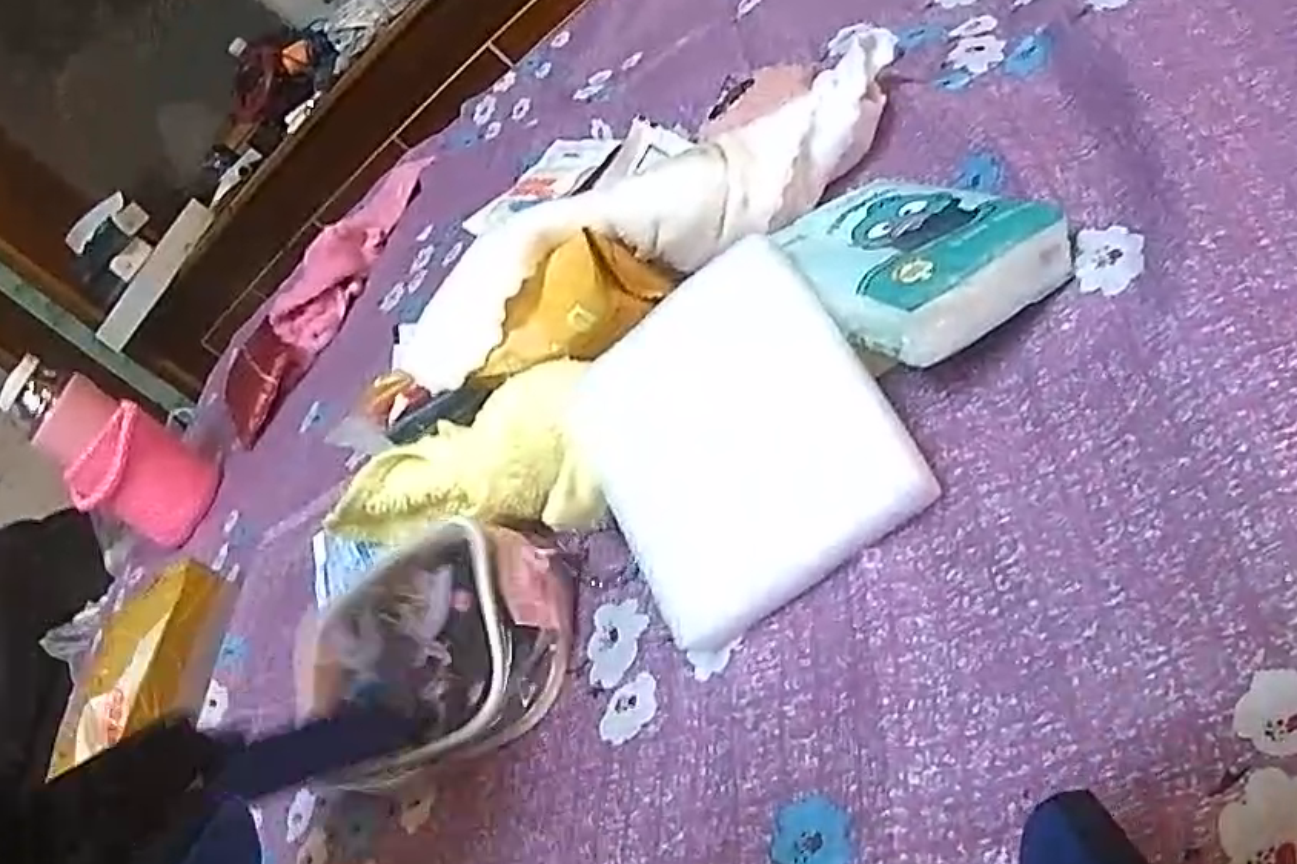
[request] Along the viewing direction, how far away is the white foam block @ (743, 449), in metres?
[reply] Estimated at 0.209 m.
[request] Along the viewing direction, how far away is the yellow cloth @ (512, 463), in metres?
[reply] Estimated at 0.272 m.
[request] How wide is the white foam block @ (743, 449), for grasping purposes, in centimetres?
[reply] Maybe 6.8 cm.
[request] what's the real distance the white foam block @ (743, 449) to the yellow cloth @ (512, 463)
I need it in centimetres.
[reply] Roughly 8.7 cm in a straight line.
